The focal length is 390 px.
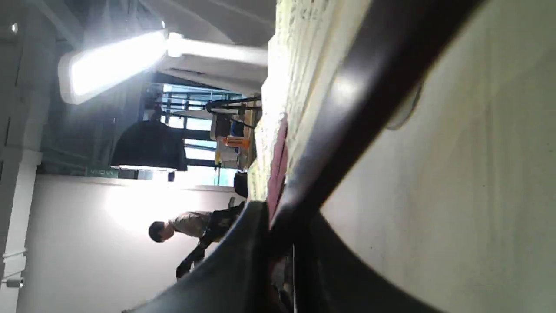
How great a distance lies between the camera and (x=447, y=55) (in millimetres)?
429

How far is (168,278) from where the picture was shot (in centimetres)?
406.1

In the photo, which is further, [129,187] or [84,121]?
[84,121]

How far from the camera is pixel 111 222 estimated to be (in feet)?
13.603

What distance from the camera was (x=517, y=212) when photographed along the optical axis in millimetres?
313

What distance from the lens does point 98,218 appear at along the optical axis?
4.147 m

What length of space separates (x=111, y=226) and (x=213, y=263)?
452.7 centimetres

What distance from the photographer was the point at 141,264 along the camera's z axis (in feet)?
13.332

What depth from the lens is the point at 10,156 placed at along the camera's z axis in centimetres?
371.4

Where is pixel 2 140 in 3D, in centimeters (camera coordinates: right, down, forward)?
(-259.8, 7.8, 367.5)

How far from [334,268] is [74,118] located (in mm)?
5340

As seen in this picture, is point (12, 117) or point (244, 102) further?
point (12, 117)

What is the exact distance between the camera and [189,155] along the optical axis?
4500mm

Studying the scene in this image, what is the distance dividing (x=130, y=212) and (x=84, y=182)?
59.9cm

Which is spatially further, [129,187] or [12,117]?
[129,187]

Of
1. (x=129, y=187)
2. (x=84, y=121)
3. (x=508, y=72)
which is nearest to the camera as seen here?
(x=508, y=72)

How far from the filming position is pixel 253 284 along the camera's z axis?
7.0 centimetres

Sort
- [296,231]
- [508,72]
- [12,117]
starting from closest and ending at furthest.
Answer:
[296,231]
[508,72]
[12,117]

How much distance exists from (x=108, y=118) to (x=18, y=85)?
1.488 meters

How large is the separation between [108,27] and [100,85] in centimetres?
555.4

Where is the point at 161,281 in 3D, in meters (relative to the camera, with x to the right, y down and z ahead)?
(-1.237, 1.516, 4.048)

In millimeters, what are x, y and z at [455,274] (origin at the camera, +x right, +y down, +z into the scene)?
(168, 139, 388)

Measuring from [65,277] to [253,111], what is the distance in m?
2.622
